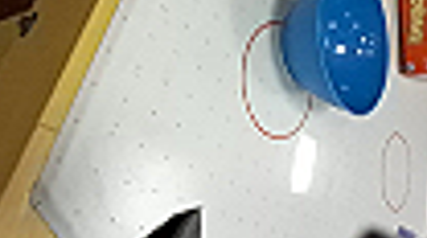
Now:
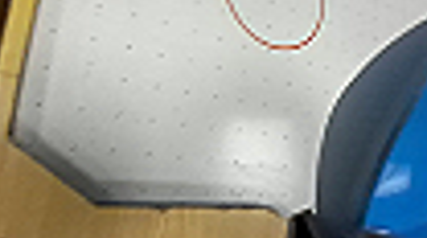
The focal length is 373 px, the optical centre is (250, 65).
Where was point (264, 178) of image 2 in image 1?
out of view
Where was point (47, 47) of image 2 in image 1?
[82, 100]
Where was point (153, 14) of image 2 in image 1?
[181, 84]
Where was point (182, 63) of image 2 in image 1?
[193, 137]
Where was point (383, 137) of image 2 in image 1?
on the gripper
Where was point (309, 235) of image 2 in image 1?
on the gripper
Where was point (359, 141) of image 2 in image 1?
on the gripper
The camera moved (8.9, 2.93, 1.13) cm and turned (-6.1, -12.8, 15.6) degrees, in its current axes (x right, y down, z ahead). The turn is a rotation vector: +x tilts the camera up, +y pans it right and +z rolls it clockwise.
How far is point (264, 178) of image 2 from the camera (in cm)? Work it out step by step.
Match in image 1: out of view, so can't triangulate
Depth ≈ 32.6 cm
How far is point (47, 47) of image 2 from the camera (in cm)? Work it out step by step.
Match in image 1: (82, 100)
Lens distortion: small
Without the rotation = (82, 100) rotated by (6.1, 12.8, -15.6) degrees = (184, 89)
Disparity in x = 184 - 47 = 137 px
Pixels from centre = 184 - 250 = -66 px
Depth = (focal length * move right - pixels from centre * move ahead) / disparity = (373 * 8.9 - (-66) * 1.13) / 137 = (3319.7 - (-74.58)) / 137 = 3394.28 / 137 = 24.8 cm
